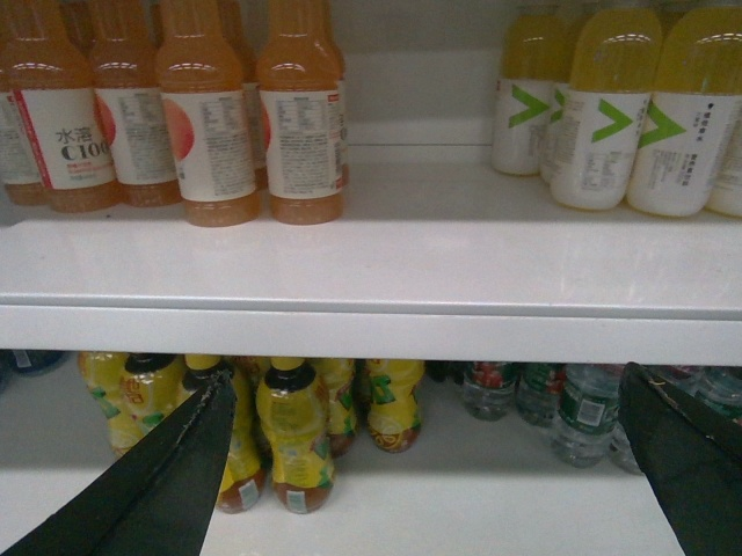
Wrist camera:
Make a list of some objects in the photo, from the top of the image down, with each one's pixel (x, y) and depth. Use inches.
- orange juice bottle: [77, 19]; 15.3 in
- yellow juice bottle: [618, 50]; 14.2 in
- orange juice bottle: [123, 55]; 15.2 in
- yellow juice bottle: [533, 55]; 18.1 in
- orange juice bottle: [298, 73]; 13.4 in
- orange juice bottle: [199, 75]; 13.4 in
- orange juice bottle: [51, 82]; 14.8 in
- orange juice bottle: [249, 94]; 14.7 in
- yellow juice bottle: [557, 105]; 17.8 in
- yellow juice bottle: [695, 109]; 14.0 in
- orange juice bottle: [19, 172]; 17.3 in
- yellow tea bottle: [101, 372]; 18.2 in
- clear water bottle: [540, 386]; 22.2 in
- clear water bottle: [487, 387]; 22.6 in
- yellow tea bottle: [292, 402]; 16.2 in
- yellow tea bottle: [394, 415]; 20.6 in
- clear water bottle: [584, 421]; 19.8 in
- yellow tea bottle: [244, 477]; 18.5 in

